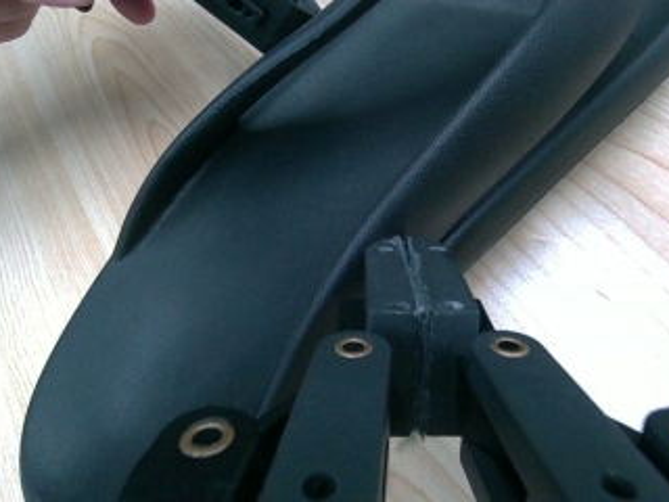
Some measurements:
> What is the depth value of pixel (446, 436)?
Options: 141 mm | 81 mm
81 mm
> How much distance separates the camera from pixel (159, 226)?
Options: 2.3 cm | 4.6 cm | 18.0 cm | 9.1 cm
18.0 cm
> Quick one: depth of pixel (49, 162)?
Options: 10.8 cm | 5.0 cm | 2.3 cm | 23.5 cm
23.5 cm
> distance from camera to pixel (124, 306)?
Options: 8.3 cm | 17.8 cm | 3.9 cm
17.8 cm
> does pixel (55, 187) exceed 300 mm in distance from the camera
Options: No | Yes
No
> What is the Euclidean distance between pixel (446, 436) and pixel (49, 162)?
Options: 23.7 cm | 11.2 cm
23.7 cm
